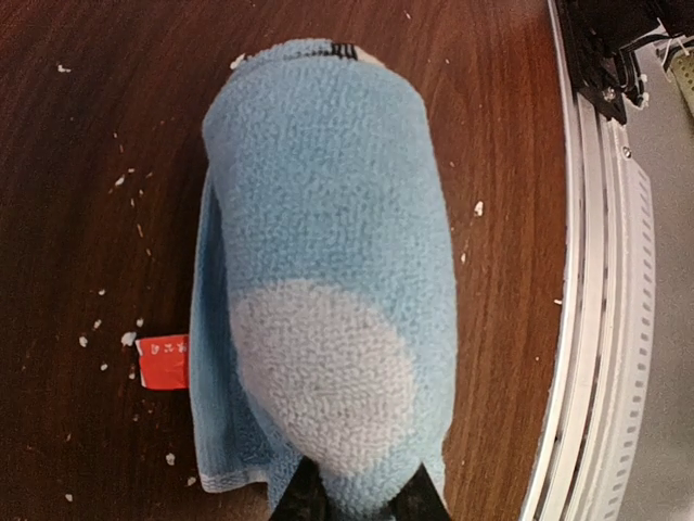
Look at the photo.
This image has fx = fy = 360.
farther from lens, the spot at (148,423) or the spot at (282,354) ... the spot at (148,423)
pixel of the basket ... no basket in this image
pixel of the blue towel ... (325,271)
